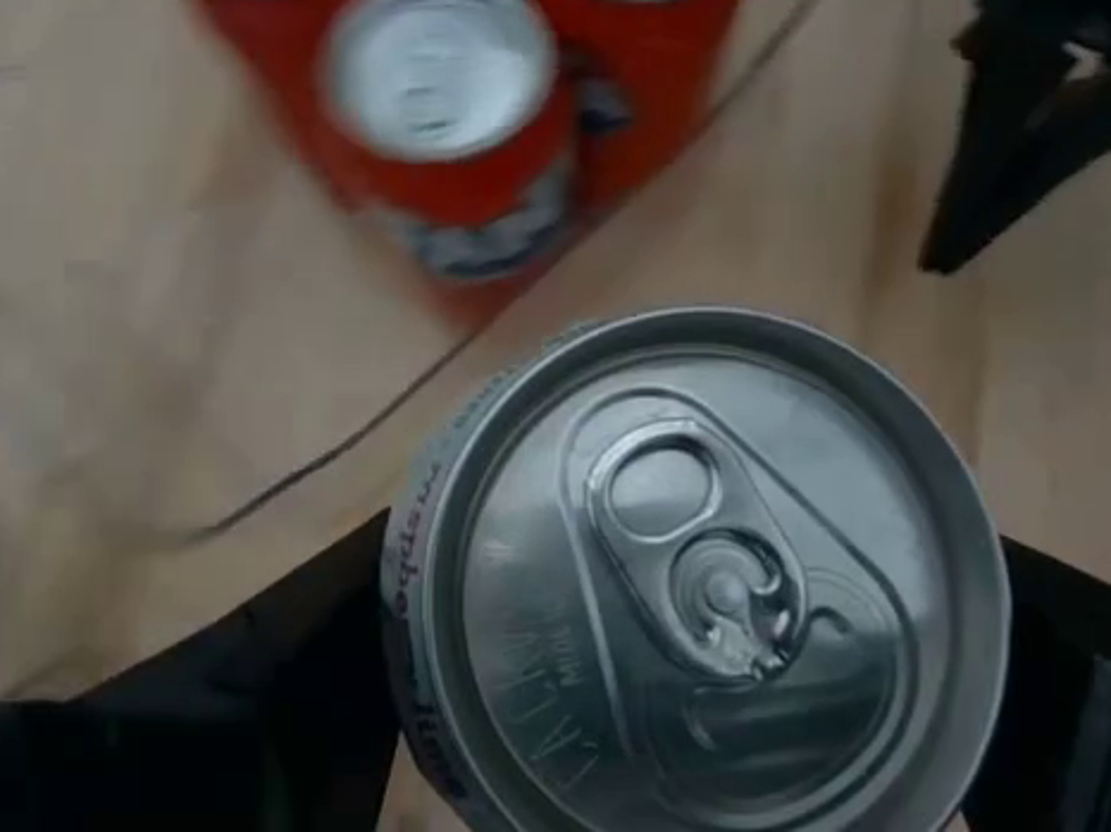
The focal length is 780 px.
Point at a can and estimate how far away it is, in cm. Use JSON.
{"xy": [694, 592], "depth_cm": 7.6}
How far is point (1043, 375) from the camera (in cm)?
29.8
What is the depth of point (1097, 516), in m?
0.29
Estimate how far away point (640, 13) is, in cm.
18.9
